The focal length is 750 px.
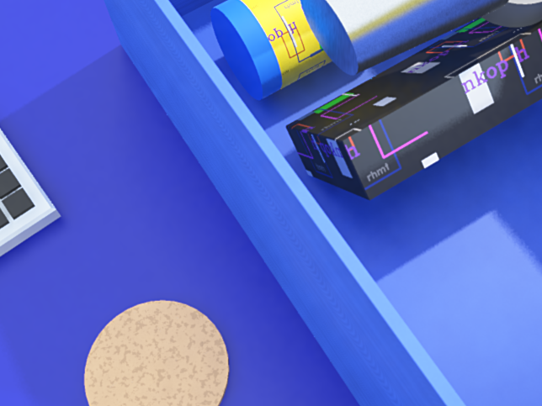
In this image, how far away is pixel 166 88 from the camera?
46.8cm

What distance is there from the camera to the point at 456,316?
1.460 ft

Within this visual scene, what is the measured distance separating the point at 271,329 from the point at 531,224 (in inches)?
6.83

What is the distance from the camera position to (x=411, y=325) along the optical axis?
44.4 centimetres

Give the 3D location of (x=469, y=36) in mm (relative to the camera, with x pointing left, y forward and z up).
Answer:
(-126, 477, 106)

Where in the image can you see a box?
(443,97)

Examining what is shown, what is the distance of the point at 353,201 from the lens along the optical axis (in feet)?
1.588

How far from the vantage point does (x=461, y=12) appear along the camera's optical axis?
388 millimetres

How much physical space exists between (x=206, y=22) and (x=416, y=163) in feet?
0.741

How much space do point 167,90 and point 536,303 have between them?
0.839ft

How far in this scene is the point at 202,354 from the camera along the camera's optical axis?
0.444 meters

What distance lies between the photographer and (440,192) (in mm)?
482

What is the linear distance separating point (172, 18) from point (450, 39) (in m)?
0.219

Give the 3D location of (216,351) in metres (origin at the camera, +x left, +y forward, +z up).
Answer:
(0.032, 0.444, -0.088)

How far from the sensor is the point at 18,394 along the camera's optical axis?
0.445 metres

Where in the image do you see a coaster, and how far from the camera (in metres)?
[156, 373], 0.441 metres
